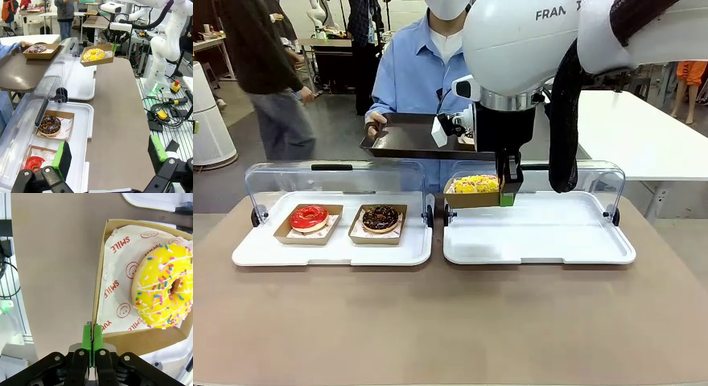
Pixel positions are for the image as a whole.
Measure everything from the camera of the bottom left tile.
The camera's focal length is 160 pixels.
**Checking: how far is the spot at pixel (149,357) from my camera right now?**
507 mm or so.

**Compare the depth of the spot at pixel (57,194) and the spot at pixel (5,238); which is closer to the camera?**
It's the spot at pixel (57,194).

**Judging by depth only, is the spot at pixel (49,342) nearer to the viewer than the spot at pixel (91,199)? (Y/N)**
N

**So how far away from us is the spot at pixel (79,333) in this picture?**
The camera is 460 mm from the spot at pixel (79,333).

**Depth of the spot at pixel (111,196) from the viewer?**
The spot at pixel (111,196) sits about 308 mm away.

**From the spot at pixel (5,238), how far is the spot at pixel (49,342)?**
Best guess: 381 mm.

